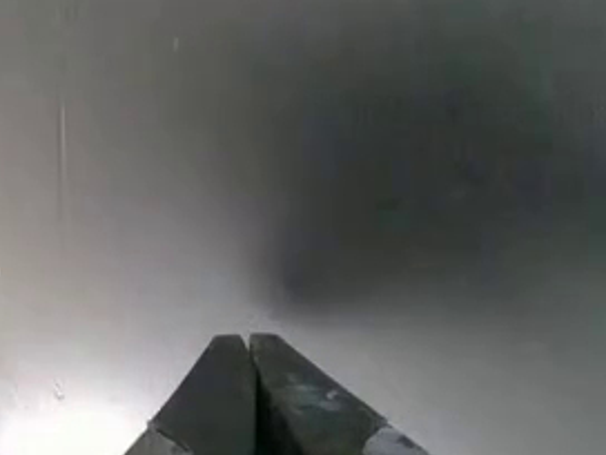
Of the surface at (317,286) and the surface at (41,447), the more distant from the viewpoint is the surface at (41,447).
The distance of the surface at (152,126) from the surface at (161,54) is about 1.1cm.
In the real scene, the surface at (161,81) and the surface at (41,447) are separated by 8.3cm, point to point.
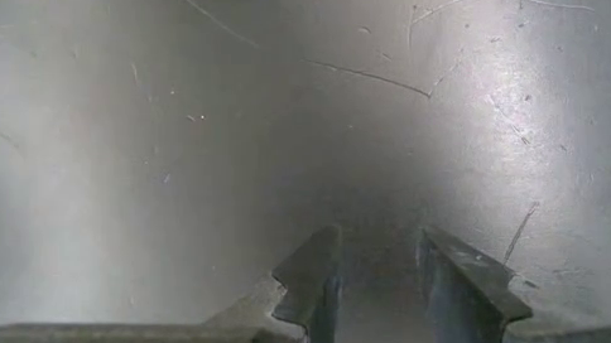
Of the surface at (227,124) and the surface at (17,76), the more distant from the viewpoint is the surface at (17,76).
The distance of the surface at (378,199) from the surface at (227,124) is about 6.2cm.
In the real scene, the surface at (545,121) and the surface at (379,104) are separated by 5.4cm, point to point.
